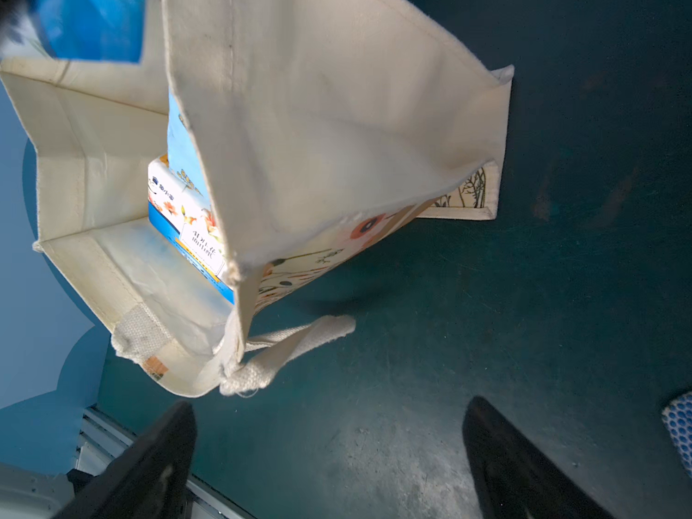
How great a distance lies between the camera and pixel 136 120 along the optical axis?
0.963 feet

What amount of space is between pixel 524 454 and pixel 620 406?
233 millimetres

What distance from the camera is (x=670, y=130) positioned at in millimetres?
249

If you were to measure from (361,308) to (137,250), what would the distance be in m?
0.245

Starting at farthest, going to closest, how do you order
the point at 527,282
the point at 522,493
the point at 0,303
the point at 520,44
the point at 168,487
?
1. the point at 0,303
2. the point at 520,44
3. the point at 527,282
4. the point at 168,487
5. the point at 522,493

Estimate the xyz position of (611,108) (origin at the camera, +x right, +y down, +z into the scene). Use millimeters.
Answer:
(215, -115, 269)

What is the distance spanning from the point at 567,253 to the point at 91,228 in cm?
43.5

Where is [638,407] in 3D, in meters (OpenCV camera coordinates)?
(0.199, 0.095, 0.234)

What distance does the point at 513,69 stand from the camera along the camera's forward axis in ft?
1.016

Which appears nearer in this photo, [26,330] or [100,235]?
[100,235]

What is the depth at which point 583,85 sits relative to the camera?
28.1 centimetres

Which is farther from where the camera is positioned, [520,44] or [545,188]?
[520,44]

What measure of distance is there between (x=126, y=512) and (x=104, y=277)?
27.4cm

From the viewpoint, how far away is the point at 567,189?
0.900 ft

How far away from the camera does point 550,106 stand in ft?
0.953

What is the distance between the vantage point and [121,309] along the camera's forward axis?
0.267 m

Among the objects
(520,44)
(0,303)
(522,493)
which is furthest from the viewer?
(0,303)

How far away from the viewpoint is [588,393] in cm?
24.8

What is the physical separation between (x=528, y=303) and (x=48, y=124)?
428mm

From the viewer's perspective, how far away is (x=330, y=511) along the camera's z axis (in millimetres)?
330

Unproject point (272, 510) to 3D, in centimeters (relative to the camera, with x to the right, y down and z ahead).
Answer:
(-8.6, 27.2, 36.4)

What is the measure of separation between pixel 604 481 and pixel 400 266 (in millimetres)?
208

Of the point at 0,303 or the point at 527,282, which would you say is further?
the point at 0,303
